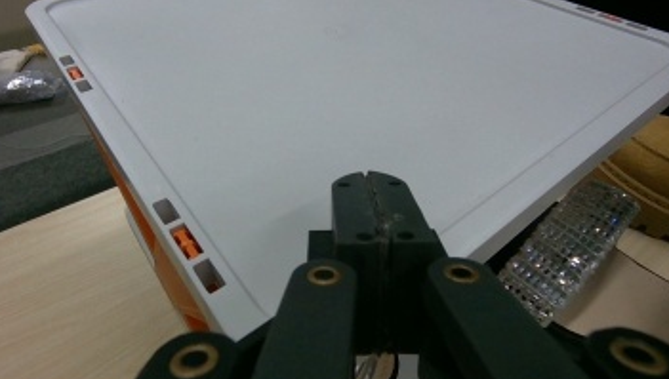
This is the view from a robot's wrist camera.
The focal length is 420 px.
Looking at this photo, what's the depth of the white lid at <359, 94>?
16.4 centimetres
Where along the depth axis is the spot at pixel <387, 223>, counting from the camera?
8.2 centimetres
If I drew a straight line from the spot at pixel <136, 71> to the white lid at <359, 94>, how long would it be?
9.5 centimetres
distance camera the spot at pixel <584, 18>
21.7 centimetres
Depth of the spot at pixel <532, 139> minus depth of the spot at pixel <225, 324>?
6.6 centimetres
Give me the depth of the spot at pixel <553, 174>.
11.0 centimetres
